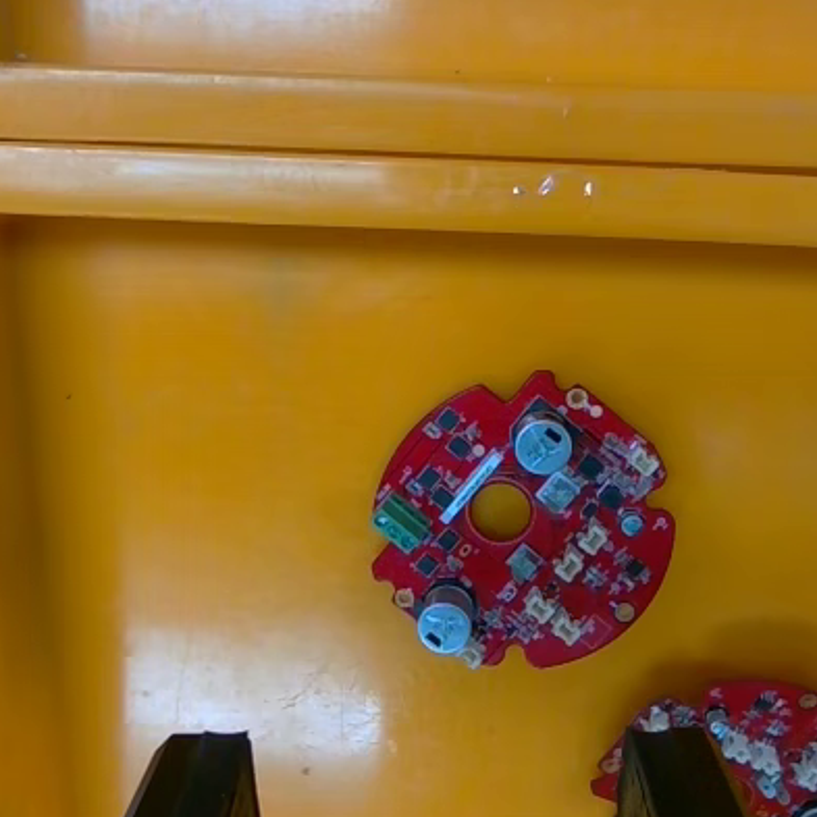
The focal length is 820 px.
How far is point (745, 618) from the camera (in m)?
0.273
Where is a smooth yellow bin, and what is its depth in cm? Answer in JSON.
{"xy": [250, 125], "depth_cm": 17.1}
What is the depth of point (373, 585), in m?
0.267
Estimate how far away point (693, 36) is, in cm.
22.8
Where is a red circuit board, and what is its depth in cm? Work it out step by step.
Position in the image: (589, 549)
Endpoints: (412, 433), (639, 616)
Size in the image = √((639 - 412)² + (616 - 433)²) = 292 px
Real size ≈ 9.1 cm
Depth = focal length · real size / size in the image = 820 · 9.1 / 292 = 25.6 cm
